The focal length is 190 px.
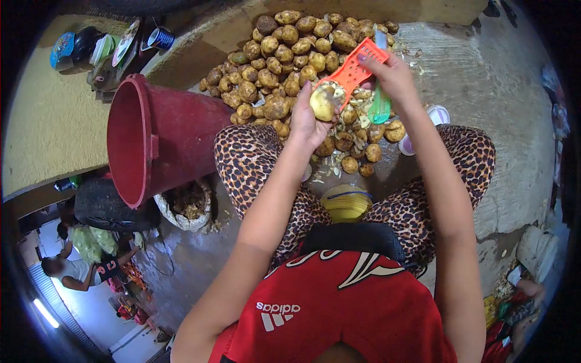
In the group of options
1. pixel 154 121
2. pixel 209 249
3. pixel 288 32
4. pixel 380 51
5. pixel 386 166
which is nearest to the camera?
pixel 380 51

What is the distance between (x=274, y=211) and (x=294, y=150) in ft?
0.361

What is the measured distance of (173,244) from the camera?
47.99 inches

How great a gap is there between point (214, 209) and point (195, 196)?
147 mm

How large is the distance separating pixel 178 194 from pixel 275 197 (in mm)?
870

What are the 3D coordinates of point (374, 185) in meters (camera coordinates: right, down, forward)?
(0.348, 0.020, 0.712)

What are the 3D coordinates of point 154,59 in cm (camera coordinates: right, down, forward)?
(-57.4, -51.6, 50.8)

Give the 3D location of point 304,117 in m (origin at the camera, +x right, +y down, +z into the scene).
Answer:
(0.026, -0.104, 0.299)

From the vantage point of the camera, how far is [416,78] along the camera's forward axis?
521 mm

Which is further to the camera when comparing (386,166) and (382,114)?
(386,166)

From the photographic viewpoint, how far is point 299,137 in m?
0.306

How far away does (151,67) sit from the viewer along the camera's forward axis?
0.526 metres

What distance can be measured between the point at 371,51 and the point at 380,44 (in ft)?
0.154

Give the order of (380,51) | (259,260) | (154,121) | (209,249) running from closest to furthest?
(380,51) < (259,260) < (154,121) < (209,249)

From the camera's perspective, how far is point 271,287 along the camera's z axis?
0.723 ft

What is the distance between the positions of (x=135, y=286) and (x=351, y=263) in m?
3.130

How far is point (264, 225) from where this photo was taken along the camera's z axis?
31.7 cm

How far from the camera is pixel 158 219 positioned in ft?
3.976

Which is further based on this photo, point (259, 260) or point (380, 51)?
point (259, 260)

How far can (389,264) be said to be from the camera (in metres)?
0.216

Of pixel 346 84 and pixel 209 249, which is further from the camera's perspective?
pixel 209 249

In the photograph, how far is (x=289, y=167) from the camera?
12.41 inches

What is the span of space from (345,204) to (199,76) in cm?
93.2
